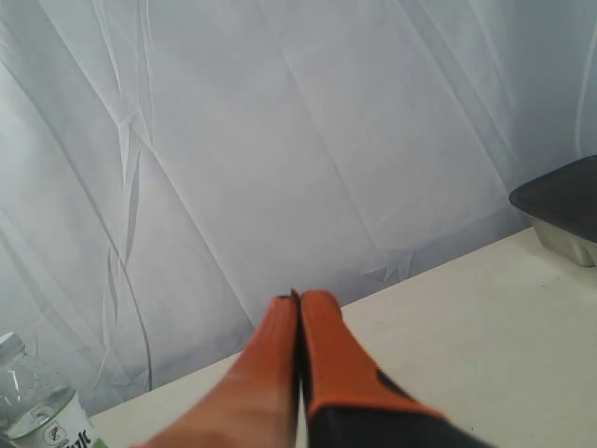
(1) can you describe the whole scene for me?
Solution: a blurry orange and black gripper reaches over a pale, mostly empty table. a clear plastic bottle with a green and white label is at the lower left, and a metallic container with a dark top is at the right edge. behind the table hangs a wrinkled, whitish plastic sheet.
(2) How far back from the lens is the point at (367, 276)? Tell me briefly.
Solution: The depth of the point at (367, 276) is 75.6 centimetres.
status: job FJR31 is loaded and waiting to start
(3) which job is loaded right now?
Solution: job FJR31 is loaded.
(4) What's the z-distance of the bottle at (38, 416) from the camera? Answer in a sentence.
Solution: The distance from the camera to the bottle at (38, 416) is 43.9 centimetres.
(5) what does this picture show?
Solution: it shows a pale tabletop in front of a whitish plastic sheet, with a clear bottle, a dark-topped metallic container and a blurry orange gripper in the foreground.
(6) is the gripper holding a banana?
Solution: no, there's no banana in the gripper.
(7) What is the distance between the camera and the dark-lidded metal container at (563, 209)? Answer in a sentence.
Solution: The distance between the camera and the dark-lidded metal container at (563, 209) comes out to 52.9 centimetres.
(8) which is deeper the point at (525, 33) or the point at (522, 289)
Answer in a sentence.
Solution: Between the point at (525, 33) and the point at (522, 289), the more distant from the lens is the point at (525, 33).
